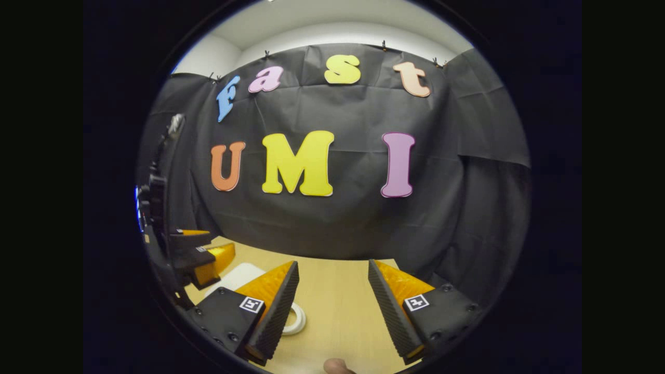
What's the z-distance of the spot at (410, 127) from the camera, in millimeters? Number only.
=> 679
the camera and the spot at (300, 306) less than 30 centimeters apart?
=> No.
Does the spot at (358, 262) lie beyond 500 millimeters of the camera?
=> Yes.
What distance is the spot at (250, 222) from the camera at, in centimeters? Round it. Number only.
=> 91
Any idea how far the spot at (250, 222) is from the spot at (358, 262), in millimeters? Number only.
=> 659
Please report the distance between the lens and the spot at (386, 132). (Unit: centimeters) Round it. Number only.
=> 70
